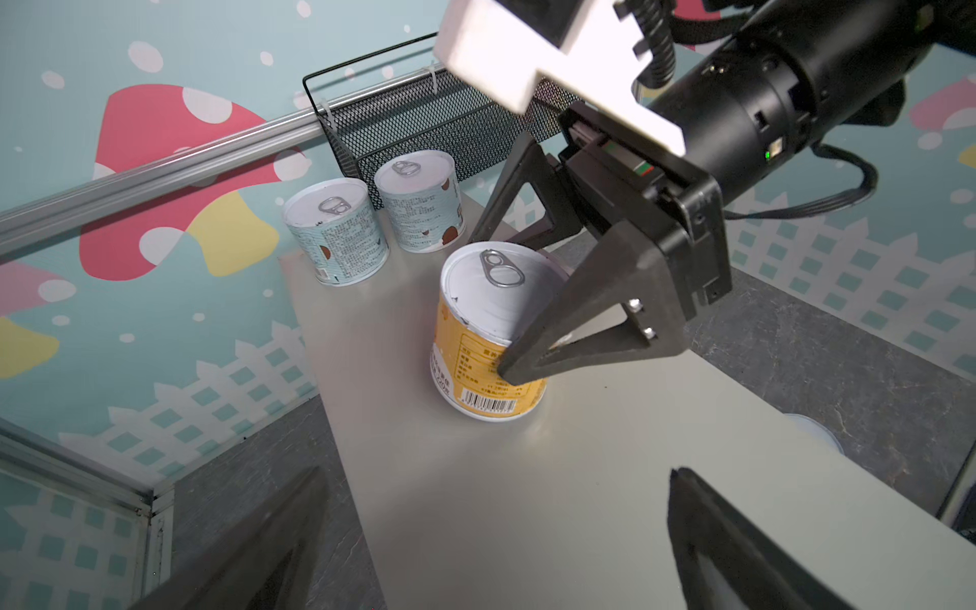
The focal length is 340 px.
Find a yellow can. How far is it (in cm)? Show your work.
Pixel: (464, 360)
Opposite edges: (476, 418), (510, 244)
Size in pixels = √((510 − 476)² + (418 − 244)²) = 177 px
Real size ≈ 9.2 cm
Distance = focal length × real size / size in pixels = 340 × 9.2 / 177 = 17.7 cm
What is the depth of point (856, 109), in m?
0.13
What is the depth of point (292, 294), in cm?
31.5
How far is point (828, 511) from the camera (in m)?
0.15
